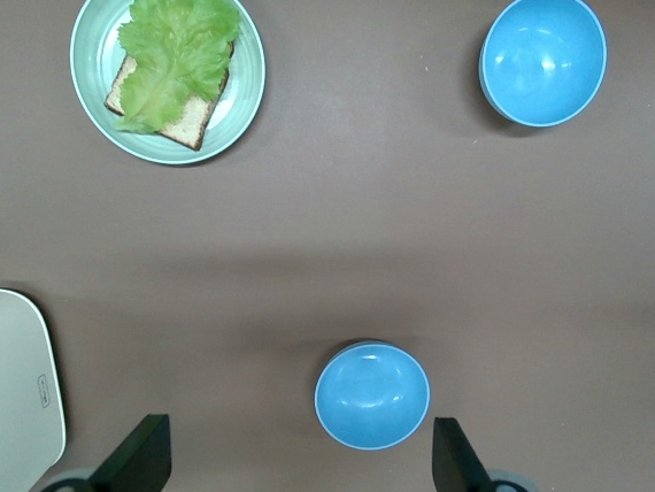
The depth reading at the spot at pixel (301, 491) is 23.0 in.
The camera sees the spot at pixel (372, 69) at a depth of 19.9 in.
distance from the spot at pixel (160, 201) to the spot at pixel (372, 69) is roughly 11.2 in
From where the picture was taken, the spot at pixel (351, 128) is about 20.2 in away.
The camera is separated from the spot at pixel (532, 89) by 20.2 in.
